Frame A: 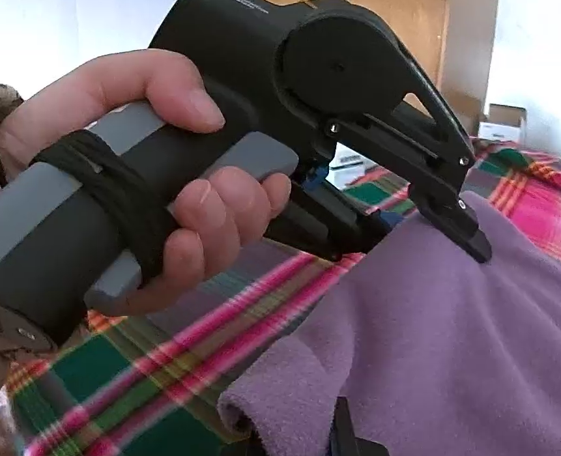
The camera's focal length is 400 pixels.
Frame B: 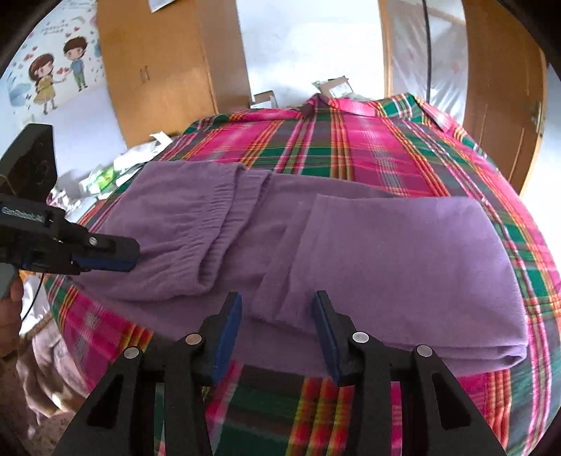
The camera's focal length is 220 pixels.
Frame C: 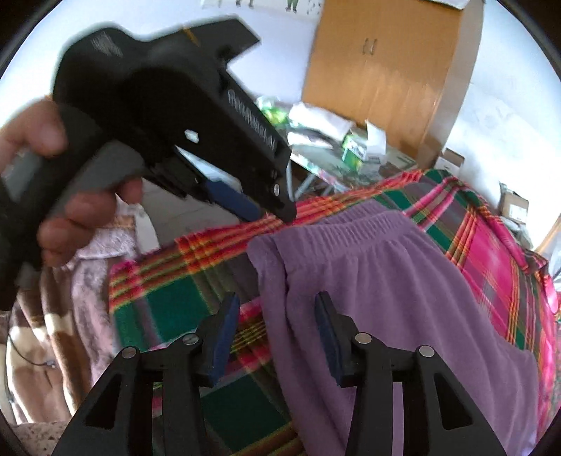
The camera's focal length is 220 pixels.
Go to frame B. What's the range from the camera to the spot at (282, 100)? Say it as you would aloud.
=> One hundred thirty centimetres.
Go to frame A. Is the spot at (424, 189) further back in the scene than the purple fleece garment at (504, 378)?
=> Yes.
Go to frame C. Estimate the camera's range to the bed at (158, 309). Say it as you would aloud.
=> Twelve centimetres.
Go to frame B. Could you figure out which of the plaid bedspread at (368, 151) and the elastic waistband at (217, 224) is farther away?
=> The plaid bedspread.
